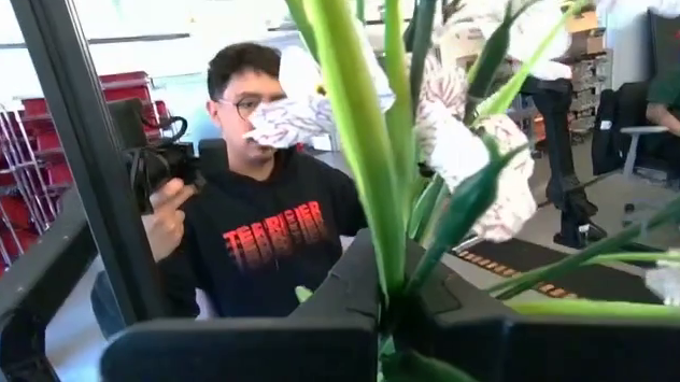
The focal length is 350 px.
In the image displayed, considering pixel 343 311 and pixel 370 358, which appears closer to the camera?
pixel 370 358

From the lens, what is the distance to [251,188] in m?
0.739

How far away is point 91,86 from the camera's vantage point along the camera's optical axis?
0.183 meters

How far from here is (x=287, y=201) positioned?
0.759 metres

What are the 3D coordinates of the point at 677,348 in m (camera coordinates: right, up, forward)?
(0.033, -0.015, 0.034)

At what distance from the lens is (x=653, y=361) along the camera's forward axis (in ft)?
0.113

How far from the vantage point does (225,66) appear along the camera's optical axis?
0.651 m

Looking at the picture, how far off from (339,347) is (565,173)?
3.100 feet

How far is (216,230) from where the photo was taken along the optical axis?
71.1cm

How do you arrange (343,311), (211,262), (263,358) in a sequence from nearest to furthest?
(263,358) < (343,311) < (211,262)

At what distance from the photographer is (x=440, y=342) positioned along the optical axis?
0.186 ft

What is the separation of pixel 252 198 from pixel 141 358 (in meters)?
0.724

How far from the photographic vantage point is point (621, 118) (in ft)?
7.218

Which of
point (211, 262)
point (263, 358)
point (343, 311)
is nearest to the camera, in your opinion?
point (263, 358)

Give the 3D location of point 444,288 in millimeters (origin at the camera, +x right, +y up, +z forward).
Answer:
(20, -19, 68)

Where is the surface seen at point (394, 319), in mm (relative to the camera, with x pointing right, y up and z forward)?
(13, -30, 81)

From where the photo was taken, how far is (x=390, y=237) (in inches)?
2.94

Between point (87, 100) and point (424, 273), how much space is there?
0.197m

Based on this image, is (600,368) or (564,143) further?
(564,143)

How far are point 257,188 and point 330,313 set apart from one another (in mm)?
706

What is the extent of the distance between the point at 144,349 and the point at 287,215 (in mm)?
728

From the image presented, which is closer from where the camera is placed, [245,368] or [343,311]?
[245,368]

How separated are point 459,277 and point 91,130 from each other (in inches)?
7.88
